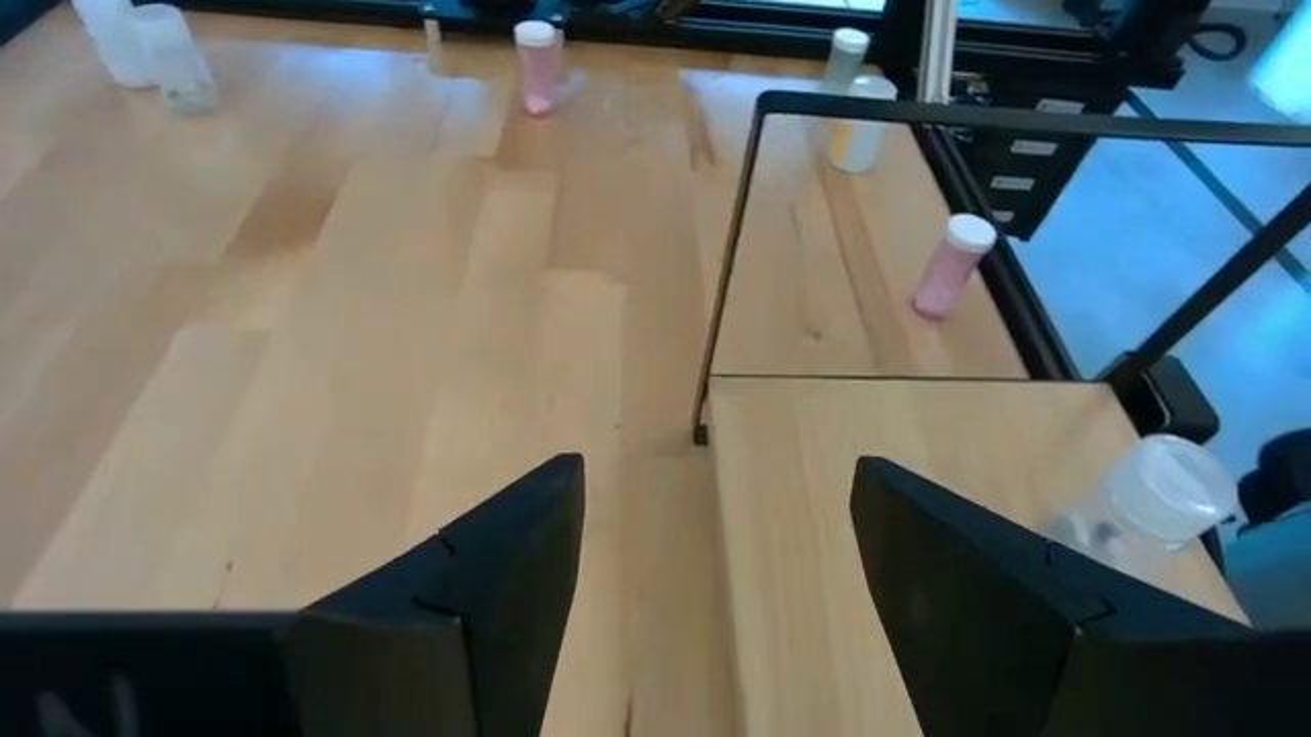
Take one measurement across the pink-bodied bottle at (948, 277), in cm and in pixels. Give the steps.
Actual span: about 6.6 cm
Opposite edges: (928, 318), (978, 218)
Span in pixels = sqrt((978 - 928)^2 + (318 - 218)^2) = 112 px
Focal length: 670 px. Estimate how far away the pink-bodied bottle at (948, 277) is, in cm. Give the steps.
Distance = focal length * actual span / span in pixels = 670 * 6.6 / 112 = 39.5 cm
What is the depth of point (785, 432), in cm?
28.5
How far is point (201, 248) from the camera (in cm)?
38.8
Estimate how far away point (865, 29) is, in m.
0.619
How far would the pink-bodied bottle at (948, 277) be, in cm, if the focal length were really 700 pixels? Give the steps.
Distance = focal length * actual span / span in pixels = 700 * 6.6 / 112 = 41.2 cm
